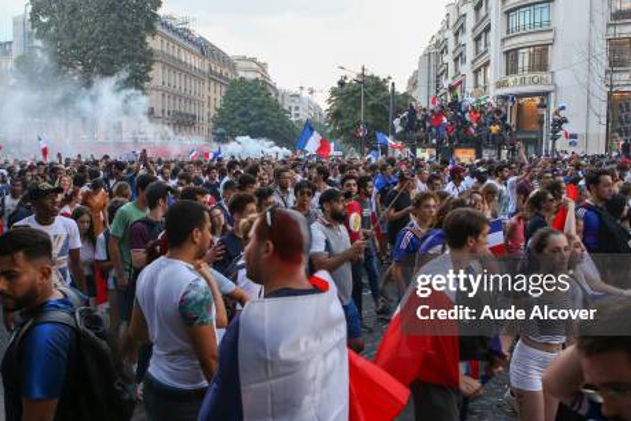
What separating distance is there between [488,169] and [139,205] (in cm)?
861

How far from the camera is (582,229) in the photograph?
18.5 feet

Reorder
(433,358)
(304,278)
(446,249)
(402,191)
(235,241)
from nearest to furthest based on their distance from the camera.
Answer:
(304,278), (433,358), (446,249), (235,241), (402,191)

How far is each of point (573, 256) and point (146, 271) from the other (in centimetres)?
284

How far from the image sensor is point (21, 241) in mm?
2405

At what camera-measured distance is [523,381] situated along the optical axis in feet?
11.7

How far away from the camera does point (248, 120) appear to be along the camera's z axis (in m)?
75.6

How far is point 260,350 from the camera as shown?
197cm

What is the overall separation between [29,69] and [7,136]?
28.0ft

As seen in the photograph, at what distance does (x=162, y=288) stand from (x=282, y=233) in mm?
929

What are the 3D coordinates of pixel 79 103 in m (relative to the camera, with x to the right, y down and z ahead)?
(-17.46, -7.87, 44.55)

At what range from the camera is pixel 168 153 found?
41.2 metres

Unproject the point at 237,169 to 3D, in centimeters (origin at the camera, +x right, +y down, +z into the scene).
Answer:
(-157, -81, 1207)

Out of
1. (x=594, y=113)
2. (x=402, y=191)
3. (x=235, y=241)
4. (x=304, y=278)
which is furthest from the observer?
(x=594, y=113)

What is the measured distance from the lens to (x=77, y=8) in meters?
42.2

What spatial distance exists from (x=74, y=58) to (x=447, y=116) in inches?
1057

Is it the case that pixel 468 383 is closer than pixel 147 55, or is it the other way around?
pixel 468 383

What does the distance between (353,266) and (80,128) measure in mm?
50986

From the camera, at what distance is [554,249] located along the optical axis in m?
3.67

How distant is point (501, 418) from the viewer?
4928 mm

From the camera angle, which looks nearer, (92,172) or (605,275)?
(605,275)

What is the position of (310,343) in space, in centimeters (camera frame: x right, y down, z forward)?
(-2, 45, 205)

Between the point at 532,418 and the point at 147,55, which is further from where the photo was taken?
the point at 147,55
